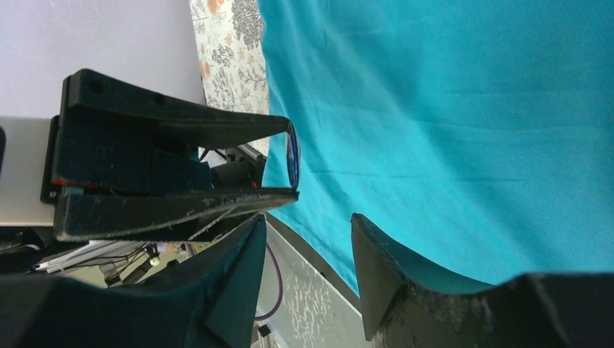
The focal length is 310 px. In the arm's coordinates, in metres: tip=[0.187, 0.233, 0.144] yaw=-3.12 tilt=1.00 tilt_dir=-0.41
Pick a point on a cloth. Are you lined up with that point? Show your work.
Cloth: pixel (442, 96)
Spot straight below the gripper: (469, 147)
Offset right in the image ≈ -0.029 m
Offset up in the image ≈ 0.030 m
Image right, in the arm's axes = (cos(yaw), sin(yaw)) = (cos(-3.12), sin(-3.12)) = (-1.000, -0.022)
Image up, in the arm's axes = (-sin(yaw), cos(yaw)) = (0.022, -1.000)
Move = offset right * image right + offset up * image up = -0.029 * (-1.000, -0.022) + 0.030 * (0.022, -1.000) = (0.030, -0.029) m
New position = tip + move = (0.187, 0.233) + (0.030, -0.029) = (0.217, 0.204) m
Length of the move = sqrt(0.030^2 + (-0.029)^2) = 0.042 m
Lined up (within 0.02 m)? 0.042 >= 0.02, so no
